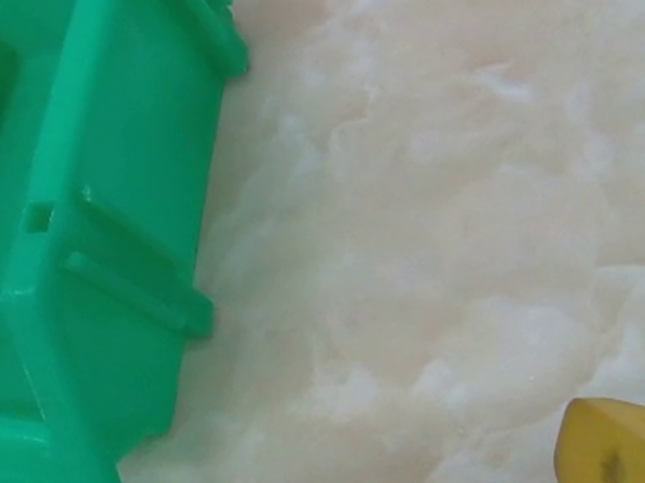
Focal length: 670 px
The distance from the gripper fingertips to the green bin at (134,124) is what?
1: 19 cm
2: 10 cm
2: 10 cm
